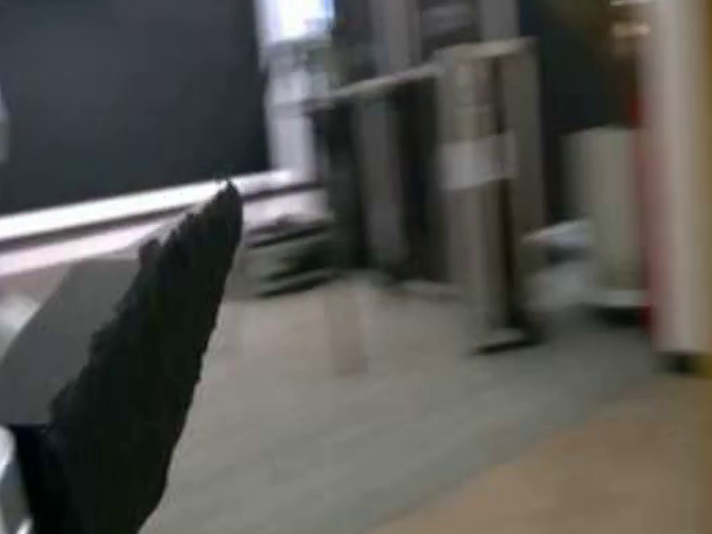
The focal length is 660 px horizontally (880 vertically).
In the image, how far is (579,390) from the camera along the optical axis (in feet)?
5.261

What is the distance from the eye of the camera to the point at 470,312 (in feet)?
6.714

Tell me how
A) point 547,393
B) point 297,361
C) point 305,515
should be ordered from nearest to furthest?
point 305,515
point 547,393
point 297,361

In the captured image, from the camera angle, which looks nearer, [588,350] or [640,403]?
[640,403]

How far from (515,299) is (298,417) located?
0.736 meters

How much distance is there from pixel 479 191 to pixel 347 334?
71.7 centimetres

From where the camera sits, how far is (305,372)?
85.05 inches

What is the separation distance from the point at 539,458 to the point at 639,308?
2.610 feet

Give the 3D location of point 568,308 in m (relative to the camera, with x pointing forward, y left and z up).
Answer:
(2.186, -0.741, -0.110)

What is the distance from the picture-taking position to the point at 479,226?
79.46 inches

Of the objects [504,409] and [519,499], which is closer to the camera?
[519,499]

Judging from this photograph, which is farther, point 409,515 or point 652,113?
point 652,113

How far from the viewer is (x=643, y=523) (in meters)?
1.073

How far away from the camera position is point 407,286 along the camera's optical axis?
2.804m

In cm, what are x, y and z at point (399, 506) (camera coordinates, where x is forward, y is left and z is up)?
(131.8, -9.2, -35.6)

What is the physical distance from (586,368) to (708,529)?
2.323 ft

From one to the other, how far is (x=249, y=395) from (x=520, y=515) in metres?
1.095

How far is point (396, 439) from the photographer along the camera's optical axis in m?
1.591

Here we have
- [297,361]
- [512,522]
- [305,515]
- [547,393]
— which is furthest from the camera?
[297,361]

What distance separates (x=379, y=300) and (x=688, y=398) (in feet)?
5.100

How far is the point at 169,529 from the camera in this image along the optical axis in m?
1.456

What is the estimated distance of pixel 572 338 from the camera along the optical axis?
1918mm

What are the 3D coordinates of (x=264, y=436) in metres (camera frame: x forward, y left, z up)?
(1.770, 0.228, -0.329)
